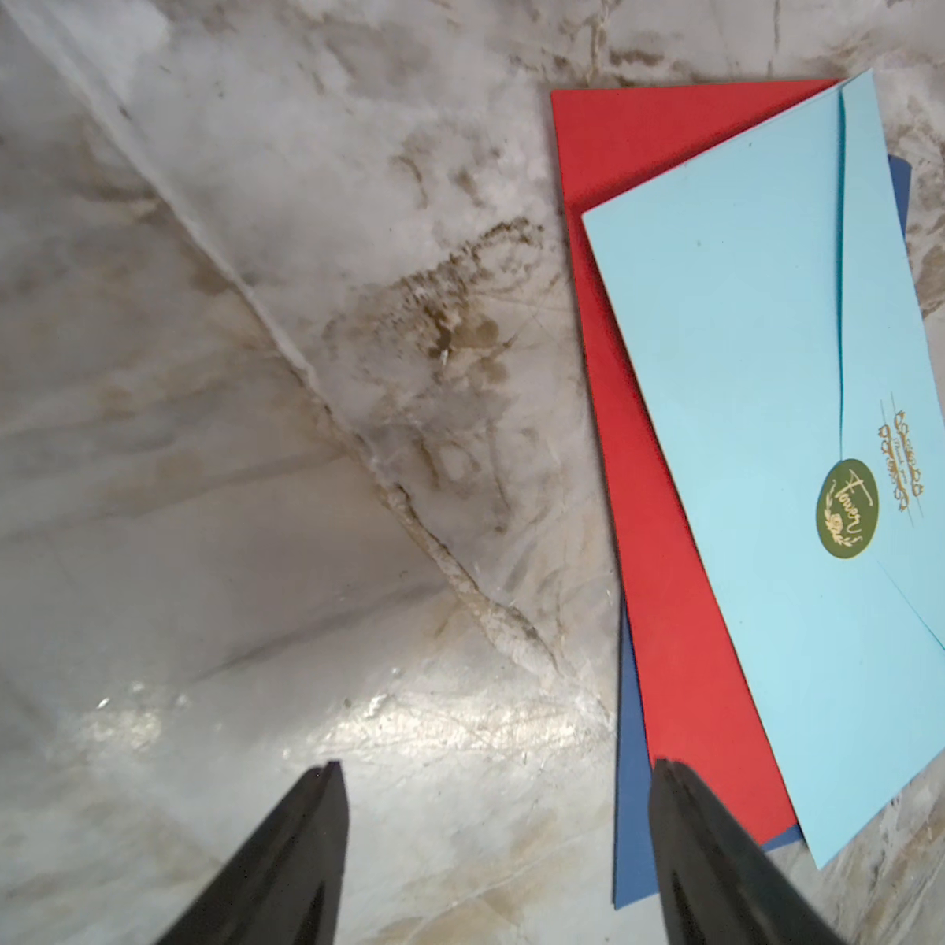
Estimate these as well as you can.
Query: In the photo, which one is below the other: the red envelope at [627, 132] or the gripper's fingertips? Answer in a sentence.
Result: In the photo, the gripper's fingertips are below the red envelope at [627, 132].
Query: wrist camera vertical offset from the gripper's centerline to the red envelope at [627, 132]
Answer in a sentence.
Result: I'd say 10.4 cm up.
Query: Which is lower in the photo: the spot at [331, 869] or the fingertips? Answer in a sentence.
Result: The spot at [331, 869] is lower in the photo.
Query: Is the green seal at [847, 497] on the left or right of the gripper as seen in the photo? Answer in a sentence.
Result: I'm going with right.
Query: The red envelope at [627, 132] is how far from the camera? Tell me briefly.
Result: Approximately 14.0 cm.
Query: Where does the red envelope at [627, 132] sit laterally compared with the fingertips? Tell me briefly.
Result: 3.4 cm to the right.
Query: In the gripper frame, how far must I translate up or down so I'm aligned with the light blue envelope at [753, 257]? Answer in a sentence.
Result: The gripper's vertical error to the light blue envelope at [753, 257], expressed in its own frame, is 7.4 cm up.
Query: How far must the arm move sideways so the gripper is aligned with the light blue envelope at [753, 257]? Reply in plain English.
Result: 7.6 cm to the right to line up with the light blue envelope at [753, 257].
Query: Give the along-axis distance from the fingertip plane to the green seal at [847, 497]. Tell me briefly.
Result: Roughly 9.9 cm ahead of the tips.
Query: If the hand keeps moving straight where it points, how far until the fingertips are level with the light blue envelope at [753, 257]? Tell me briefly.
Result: About 10.9 cm along the axis.
